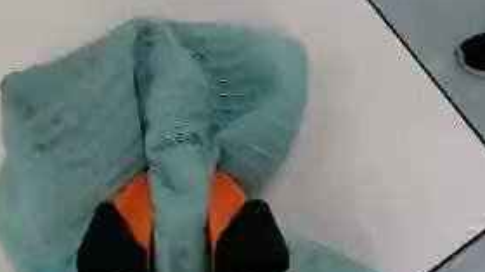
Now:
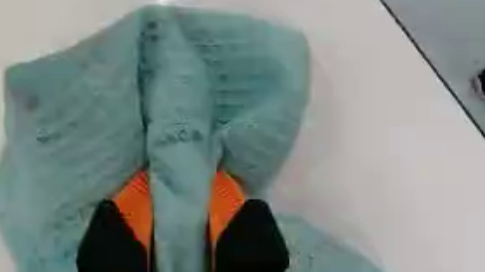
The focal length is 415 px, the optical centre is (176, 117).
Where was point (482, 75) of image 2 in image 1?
[464, 45]
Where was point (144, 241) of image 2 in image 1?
moved
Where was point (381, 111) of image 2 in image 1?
[322, 46]
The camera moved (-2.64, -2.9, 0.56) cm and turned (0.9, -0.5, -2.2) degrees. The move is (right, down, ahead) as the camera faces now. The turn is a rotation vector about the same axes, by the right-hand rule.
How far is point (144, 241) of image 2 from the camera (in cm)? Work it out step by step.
Same point in image 1: it moved, so can't triangulate
Depth by eye ≈ 13.5 cm
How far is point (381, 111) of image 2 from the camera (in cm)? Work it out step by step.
Same point in image 1: (322, 46)
Lens distortion: small
Without the rotation = (322, 46) rotated by (-0.9, 0.5, 2.2) degrees = (328, 58)
Disparity in x = 328 - 381 = -53 px
Pixels from centre = 328 - 176 = 152 px
Depth = (focal length · move right - pixels from centre · move ahead) / disparity = (415 · (-2.64) - 152 · 0.56) / (-53) = (-1095.6 - 85.12) / (-53) = -1180.72 / (-53) = 22.3 cm
